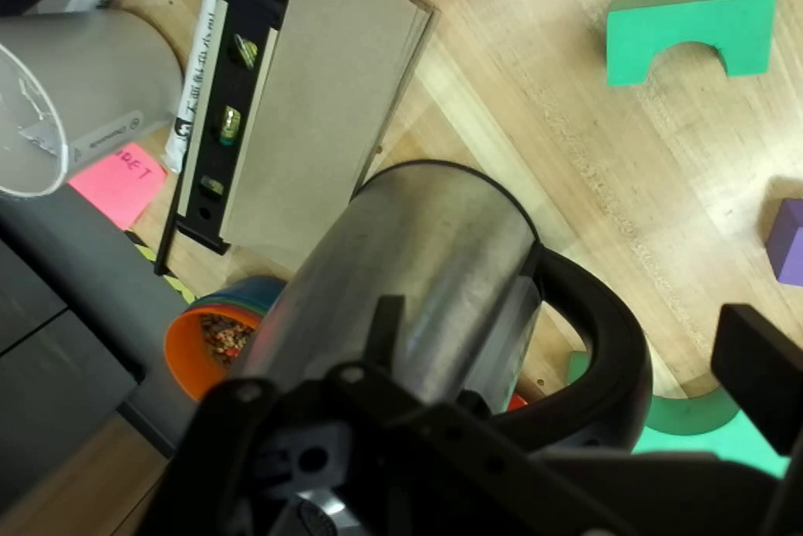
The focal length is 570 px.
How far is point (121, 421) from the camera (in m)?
2.417
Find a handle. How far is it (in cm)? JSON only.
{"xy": [592, 415], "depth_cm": 23.3}
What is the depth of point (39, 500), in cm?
214.9
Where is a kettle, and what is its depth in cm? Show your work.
Location: (431, 243)
Edges: (305, 261), (646, 345)
Size in the image = √((646 − 305)² + (345 − 261)²) = 351 px
Actual size ≈ 18.8 cm
Distance from the camera = focal length × actual size ÷ size in the image = 570 × 18.8 ÷ 351 = 30.5 cm
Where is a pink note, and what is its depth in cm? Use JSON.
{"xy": [119, 183], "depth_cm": 47.3}
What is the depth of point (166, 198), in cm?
47.1
